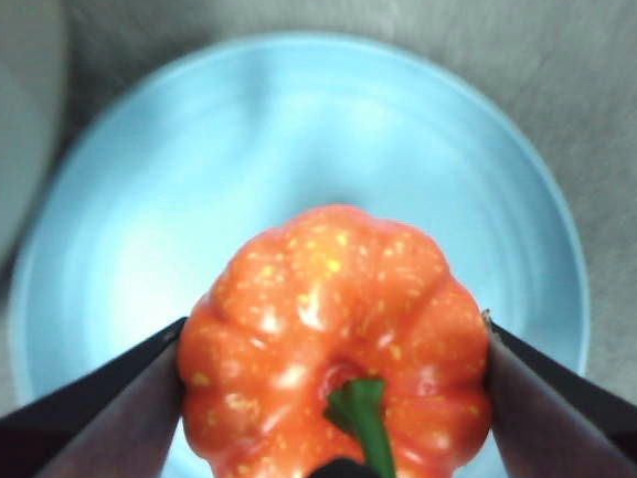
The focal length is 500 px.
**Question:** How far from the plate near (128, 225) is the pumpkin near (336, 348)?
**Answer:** ~12.8cm

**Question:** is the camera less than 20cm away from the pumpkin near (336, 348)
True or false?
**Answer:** true

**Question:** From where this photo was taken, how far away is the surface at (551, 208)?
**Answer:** ~18.7cm

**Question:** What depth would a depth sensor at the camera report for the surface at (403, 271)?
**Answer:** ~10.8cm

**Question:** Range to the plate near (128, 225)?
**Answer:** ~20.0cm

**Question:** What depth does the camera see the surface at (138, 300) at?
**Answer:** ~20.0cm

